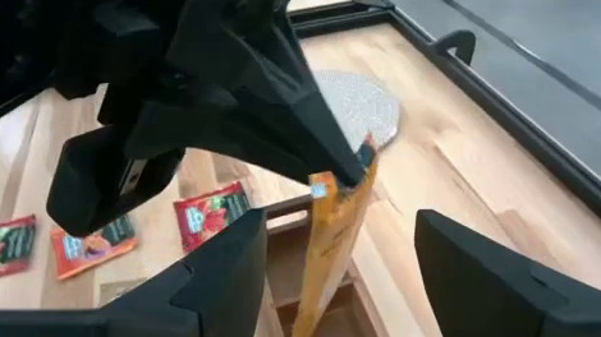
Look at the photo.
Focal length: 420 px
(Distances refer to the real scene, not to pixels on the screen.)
Straight-line distance, pixel (412,248) to pixel (463,252): 334 millimetres.
Seen from the camera, pixel (281,109) lies at a depth of 142 millimetres.
The camera sees pixel (65,151) at a depth of 173 millimetres.
Checking pixel (238,171) against pixel (463,252), the farther from the camera turns out to be pixel (238,171).
Pixel (281,109) and pixel (588,178) sit about 426 millimetres from each other.
From the lens, pixel (588,178) is about 432 millimetres away.
The estimated depth of pixel (441,190) from the camera is 450 millimetres.
